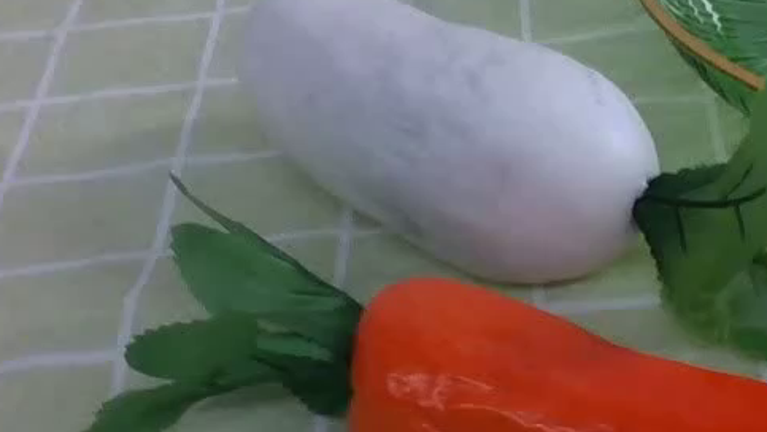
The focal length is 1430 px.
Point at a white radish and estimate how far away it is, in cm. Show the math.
Location: (480, 143)
Edges: (405, 237), (477, 27)
Size in pixels = √((477 - 405)² + (237 - 27)²) = 222 px
Physical size ≈ 5.0 cm
Distance from the camera = focal length × physical size / size in pixels = 1430 × 5.0 / 222 = 32.2 cm
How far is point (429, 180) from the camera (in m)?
0.306
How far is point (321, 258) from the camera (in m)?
0.347
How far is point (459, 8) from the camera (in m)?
0.428
